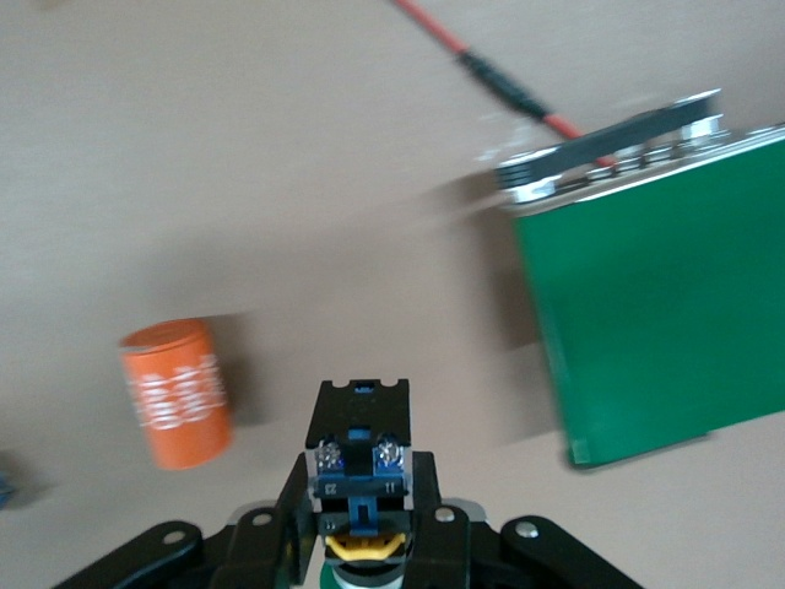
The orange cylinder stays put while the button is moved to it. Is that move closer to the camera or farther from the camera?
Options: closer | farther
farther
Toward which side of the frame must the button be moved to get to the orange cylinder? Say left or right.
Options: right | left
left
